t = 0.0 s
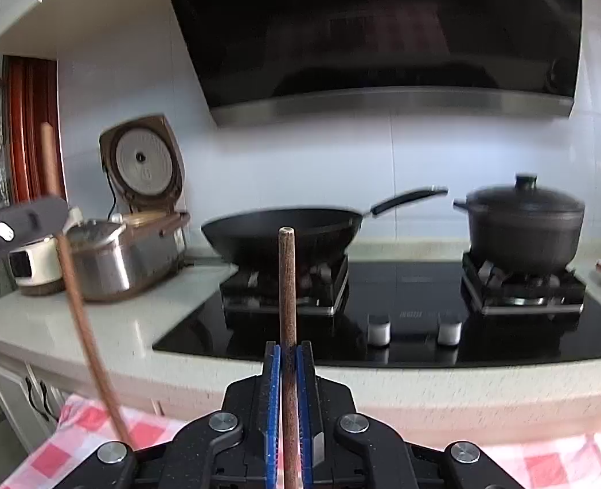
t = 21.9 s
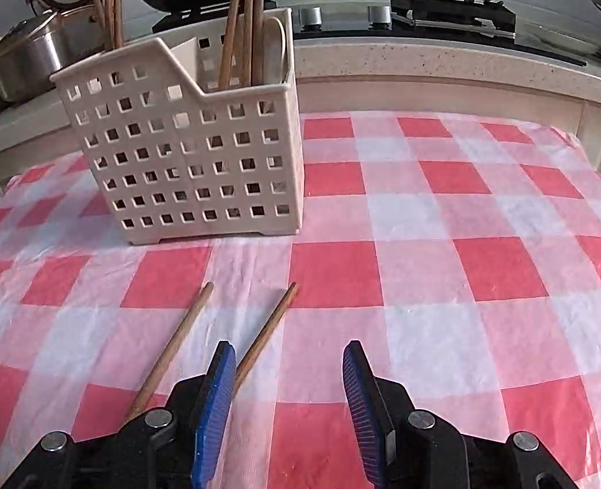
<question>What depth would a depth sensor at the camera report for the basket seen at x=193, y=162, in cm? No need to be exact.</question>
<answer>21 centimeters</answer>
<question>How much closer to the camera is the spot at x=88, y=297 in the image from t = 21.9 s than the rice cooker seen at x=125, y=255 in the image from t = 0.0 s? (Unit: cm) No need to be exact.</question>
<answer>50 centimeters</answer>
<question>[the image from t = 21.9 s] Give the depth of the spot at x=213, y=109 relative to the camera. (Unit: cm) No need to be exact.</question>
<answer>19 centimeters</answer>
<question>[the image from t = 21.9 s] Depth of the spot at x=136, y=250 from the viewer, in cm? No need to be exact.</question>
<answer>26 centimeters</answer>
